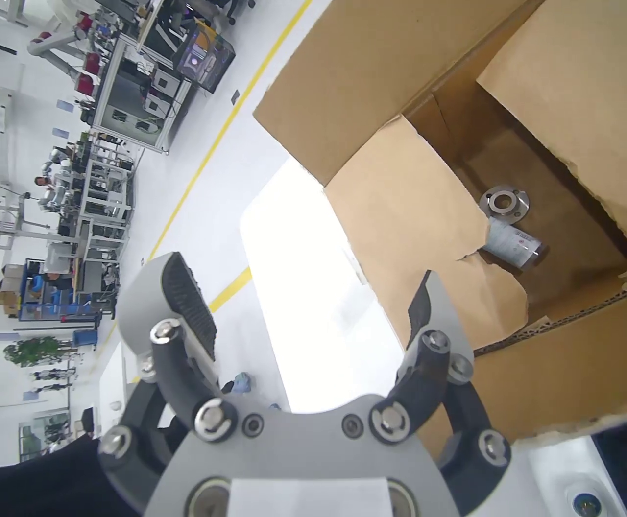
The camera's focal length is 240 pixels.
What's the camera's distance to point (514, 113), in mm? 202 millimeters
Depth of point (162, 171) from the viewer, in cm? 322.0 centimeters
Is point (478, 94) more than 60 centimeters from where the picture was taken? no
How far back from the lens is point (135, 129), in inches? 111.8 inches
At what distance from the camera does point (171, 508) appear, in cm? 4.3 centimeters
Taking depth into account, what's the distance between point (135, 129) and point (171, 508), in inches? 153.8 inches
